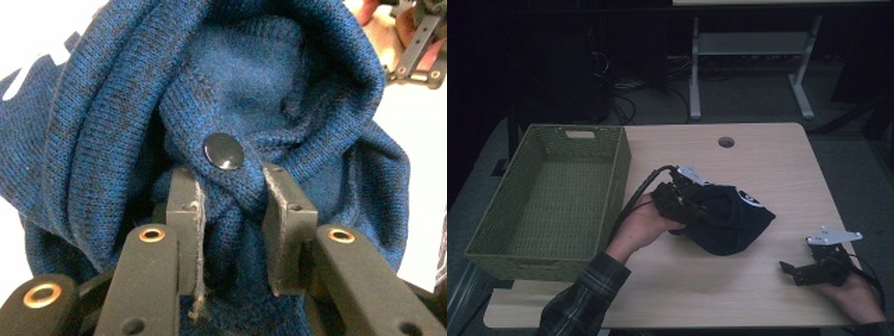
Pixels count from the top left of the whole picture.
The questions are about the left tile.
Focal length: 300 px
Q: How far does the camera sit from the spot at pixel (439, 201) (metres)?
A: 0.271 m
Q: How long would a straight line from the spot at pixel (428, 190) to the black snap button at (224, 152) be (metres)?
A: 0.254 m
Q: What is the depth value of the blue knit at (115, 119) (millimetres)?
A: 80 mm
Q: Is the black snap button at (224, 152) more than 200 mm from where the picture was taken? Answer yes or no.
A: No
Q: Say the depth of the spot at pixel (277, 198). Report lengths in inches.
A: 3.2 in
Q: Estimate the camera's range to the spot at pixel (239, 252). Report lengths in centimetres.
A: 9.2 cm
